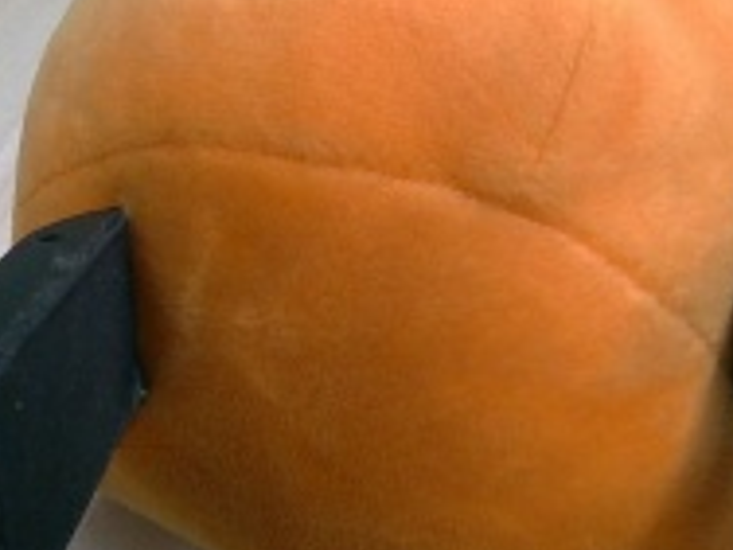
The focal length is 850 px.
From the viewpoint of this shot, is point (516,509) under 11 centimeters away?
yes
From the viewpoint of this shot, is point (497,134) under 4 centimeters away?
no
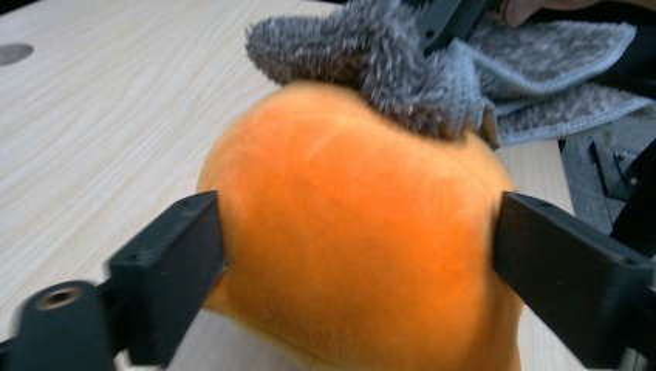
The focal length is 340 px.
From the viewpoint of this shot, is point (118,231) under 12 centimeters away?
no
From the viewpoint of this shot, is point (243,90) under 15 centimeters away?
no
